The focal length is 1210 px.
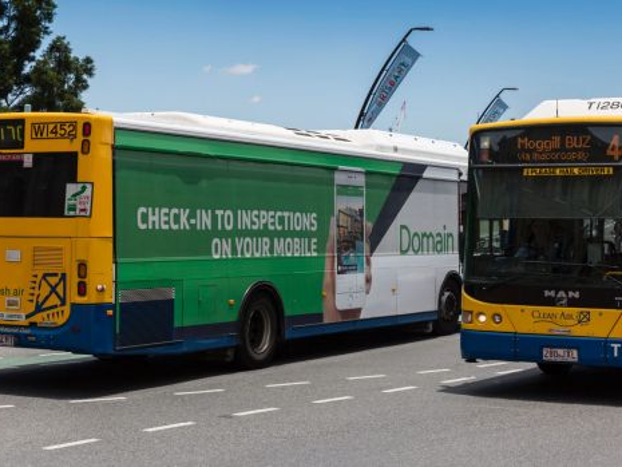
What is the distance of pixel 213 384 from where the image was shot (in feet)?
42.5

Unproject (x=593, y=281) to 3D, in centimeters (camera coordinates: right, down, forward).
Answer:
(271, 46, 1159)

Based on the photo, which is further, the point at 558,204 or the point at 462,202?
the point at 462,202

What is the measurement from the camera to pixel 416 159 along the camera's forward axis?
18263 millimetres

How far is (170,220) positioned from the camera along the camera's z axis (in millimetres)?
12924

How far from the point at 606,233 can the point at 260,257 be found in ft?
14.8

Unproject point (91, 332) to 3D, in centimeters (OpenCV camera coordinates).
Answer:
(-213, 96, 1175)

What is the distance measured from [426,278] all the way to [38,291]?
7.84m

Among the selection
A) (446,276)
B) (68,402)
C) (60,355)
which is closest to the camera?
(68,402)

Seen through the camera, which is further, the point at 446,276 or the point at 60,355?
the point at 446,276

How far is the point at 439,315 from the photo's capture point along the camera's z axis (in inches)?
747

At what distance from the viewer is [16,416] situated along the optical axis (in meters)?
10.4

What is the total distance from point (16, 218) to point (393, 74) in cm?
2410

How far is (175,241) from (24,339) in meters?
1.93

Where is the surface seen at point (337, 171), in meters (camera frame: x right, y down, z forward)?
(0.36, -0.82, 16.12)

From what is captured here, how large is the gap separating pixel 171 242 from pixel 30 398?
2.28 meters

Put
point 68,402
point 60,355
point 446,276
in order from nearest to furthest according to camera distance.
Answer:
point 68,402 < point 60,355 < point 446,276

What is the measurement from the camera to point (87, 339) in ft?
38.6

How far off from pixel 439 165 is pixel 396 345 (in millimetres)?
2978

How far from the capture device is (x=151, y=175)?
12.6 metres

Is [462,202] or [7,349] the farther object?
[462,202]

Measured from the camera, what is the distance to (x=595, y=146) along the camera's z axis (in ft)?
38.7

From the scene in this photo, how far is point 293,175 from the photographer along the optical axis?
15.2m
